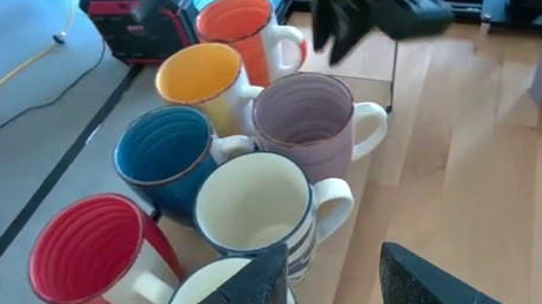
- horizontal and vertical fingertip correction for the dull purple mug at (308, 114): Left by 0.001 m, then up by 0.002 m.
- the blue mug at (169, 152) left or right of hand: Left.
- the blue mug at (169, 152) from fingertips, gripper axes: Left by 0.132 m, then down by 0.033 m, then forward by 0.253 m.
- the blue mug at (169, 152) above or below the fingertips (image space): Above.
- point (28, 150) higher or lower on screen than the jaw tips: Higher.
